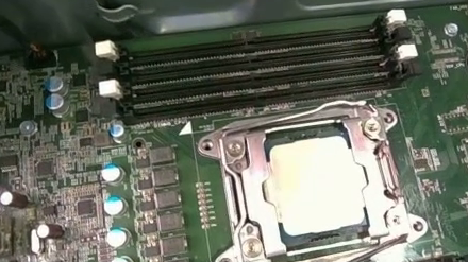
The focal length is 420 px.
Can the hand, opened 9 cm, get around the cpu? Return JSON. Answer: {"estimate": true}
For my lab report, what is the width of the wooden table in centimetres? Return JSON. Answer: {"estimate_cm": null}
